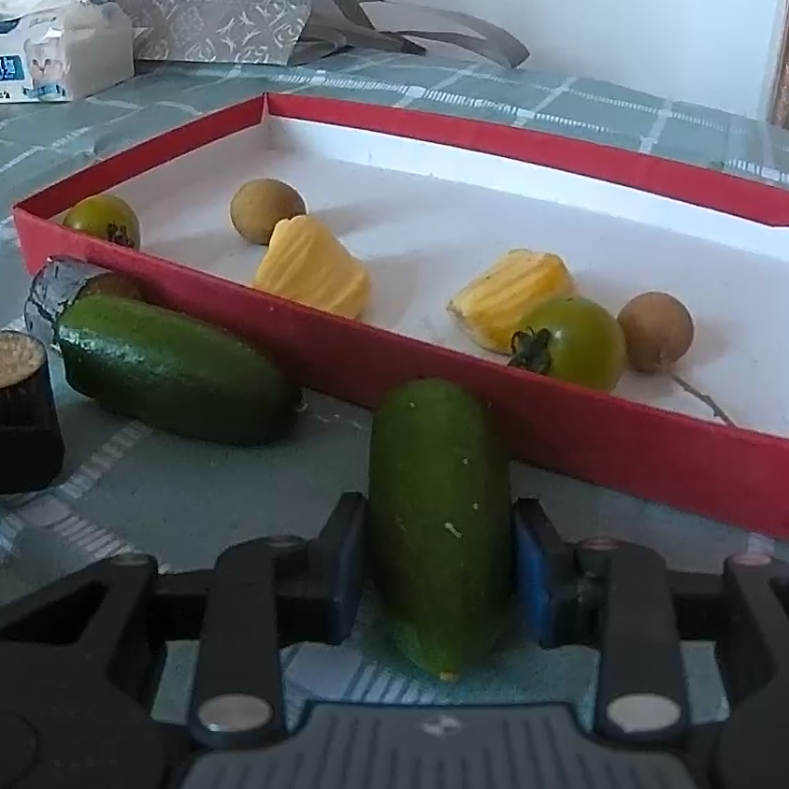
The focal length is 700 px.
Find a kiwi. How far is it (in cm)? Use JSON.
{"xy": [265, 200], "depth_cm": 27.6}
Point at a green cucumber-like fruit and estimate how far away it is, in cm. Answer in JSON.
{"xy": [166, 369], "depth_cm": 18.2}
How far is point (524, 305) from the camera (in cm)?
22.2
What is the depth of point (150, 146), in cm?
31.3
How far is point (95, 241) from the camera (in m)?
0.22
